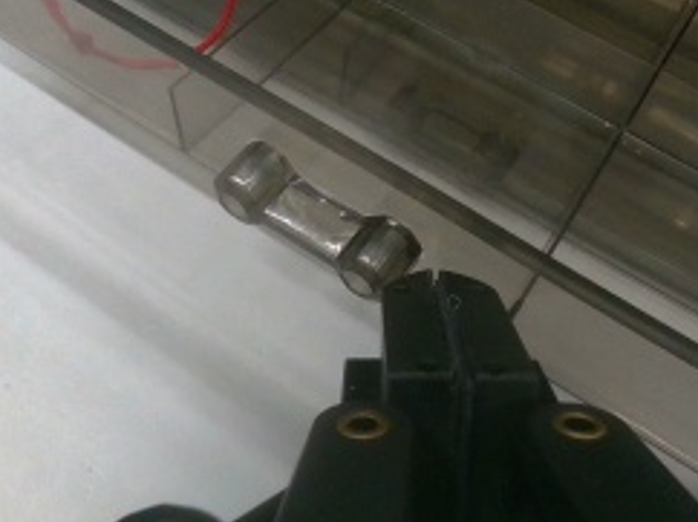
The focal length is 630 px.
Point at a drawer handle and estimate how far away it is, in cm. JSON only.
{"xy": [318, 217], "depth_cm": 9.2}
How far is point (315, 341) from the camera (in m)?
0.148
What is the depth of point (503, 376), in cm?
7.3
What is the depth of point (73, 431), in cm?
13.0
